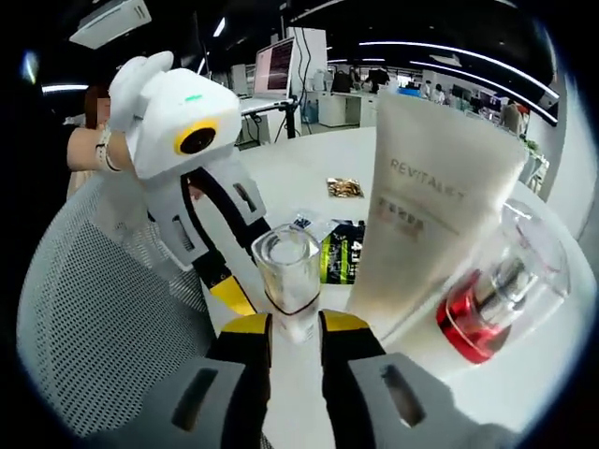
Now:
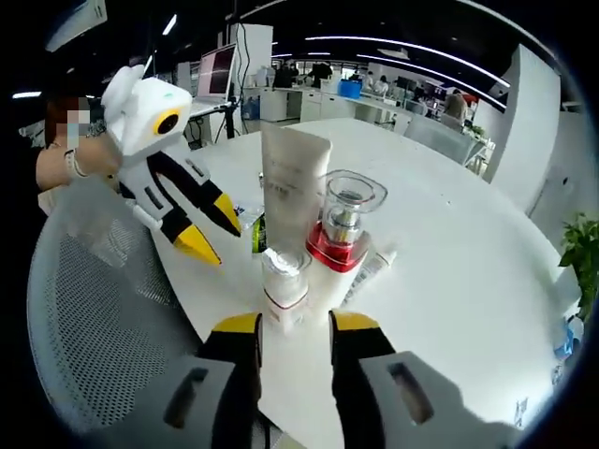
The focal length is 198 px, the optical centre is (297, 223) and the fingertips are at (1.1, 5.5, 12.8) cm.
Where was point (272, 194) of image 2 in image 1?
[391, 221]
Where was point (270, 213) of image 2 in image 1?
[373, 249]
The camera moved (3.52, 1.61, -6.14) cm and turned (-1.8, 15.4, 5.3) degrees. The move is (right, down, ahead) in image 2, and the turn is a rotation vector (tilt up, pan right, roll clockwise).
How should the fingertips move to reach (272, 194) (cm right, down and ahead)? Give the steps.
In image 1: (391, 221)
Lens distortion: small
Without the rotation = (391, 221) rotated by (1.8, -15.4, -5.3) degrees = (331, 210)
Shift in x = 331 − 272 = 59 px
Pixels from centre = 331 − 297 = 34 px
Depth = (focal length × move right − pixels from centre × move ahead) / shift = (198 × 3.52 − 34 × (-6.14)) / 59 = (696.96 − (-208.76)) / 59 = 905.72 / 59 = 15.4 cm
Right of the camera ≈ -1.9 cm
Down from the camera ≈ -2.4 cm
From the fingertips = (right, down, depth) − fingertips = (-1.9, -2.4, 15.4) − (1.1, 5.5, 12.8) = (-3.0, -7.9, 2.6) cm
Would the fingertips close on that exact spot? no
